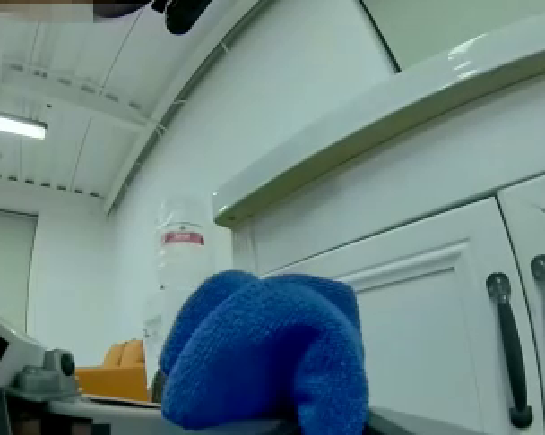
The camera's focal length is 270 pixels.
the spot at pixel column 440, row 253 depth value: 8 inches
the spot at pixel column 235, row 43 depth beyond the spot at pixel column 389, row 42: 39 inches
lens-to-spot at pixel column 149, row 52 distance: 91 inches
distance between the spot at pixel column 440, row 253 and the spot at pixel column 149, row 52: 114 inches
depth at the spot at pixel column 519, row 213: 6 inches
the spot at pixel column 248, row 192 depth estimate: 14 inches
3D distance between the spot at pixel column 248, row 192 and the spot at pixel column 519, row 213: 12 inches
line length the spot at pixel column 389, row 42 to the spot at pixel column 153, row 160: 100 inches
